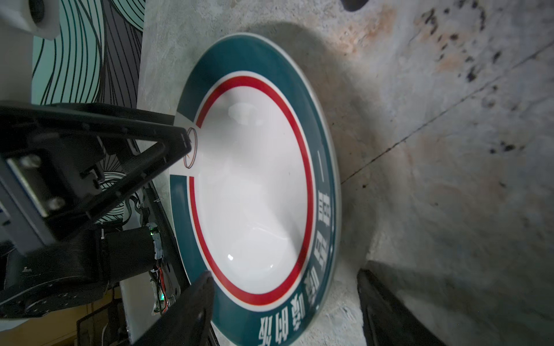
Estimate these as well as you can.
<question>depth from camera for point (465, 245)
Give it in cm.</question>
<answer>About 7.0 cm</answer>
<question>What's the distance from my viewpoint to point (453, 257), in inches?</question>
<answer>About 2.9 in</answer>
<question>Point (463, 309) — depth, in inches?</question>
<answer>About 2.8 in</answer>
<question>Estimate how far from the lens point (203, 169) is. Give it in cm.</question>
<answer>About 18.7 cm</answer>
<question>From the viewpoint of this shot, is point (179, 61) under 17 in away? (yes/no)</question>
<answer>Yes</answer>
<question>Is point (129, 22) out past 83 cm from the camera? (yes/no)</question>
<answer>No</answer>
